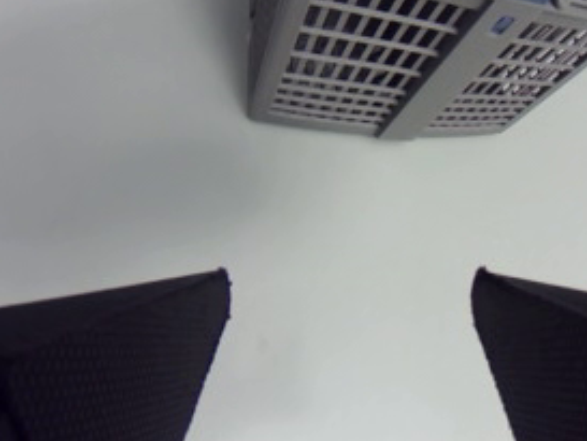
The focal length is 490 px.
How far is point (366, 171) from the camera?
0.770ft

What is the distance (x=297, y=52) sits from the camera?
0.563 ft

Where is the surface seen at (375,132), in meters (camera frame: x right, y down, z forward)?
(0.039, -0.043, 0.232)

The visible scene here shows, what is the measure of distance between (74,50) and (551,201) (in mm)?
274

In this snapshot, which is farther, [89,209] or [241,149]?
[241,149]

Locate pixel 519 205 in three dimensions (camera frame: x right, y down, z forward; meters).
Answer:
(0.123, -0.006, 0.248)

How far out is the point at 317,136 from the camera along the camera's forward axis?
0.771 feet

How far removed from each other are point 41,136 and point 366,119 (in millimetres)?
154

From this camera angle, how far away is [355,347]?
0.209 metres

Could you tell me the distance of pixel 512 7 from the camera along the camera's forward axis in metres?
0.132

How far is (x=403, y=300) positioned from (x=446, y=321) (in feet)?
0.080

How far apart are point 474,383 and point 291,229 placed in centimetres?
11.4

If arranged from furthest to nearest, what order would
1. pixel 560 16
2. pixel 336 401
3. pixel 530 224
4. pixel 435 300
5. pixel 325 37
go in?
pixel 530 224, pixel 435 300, pixel 336 401, pixel 325 37, pixel 560 16

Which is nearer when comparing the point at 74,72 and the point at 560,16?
the point at 560,16

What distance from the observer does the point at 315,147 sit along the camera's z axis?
0.233 m

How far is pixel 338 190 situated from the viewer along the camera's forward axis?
22.9 cm

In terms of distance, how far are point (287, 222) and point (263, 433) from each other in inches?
3.68

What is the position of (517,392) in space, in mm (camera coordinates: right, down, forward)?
(42, 35, 84)

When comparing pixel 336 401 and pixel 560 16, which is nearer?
pixel 560 16

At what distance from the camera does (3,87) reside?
0.681 ft

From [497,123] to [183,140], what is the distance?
0.529ft

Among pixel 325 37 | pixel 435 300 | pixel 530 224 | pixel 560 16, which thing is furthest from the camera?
pixel 530 224

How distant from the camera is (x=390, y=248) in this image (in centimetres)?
22.6
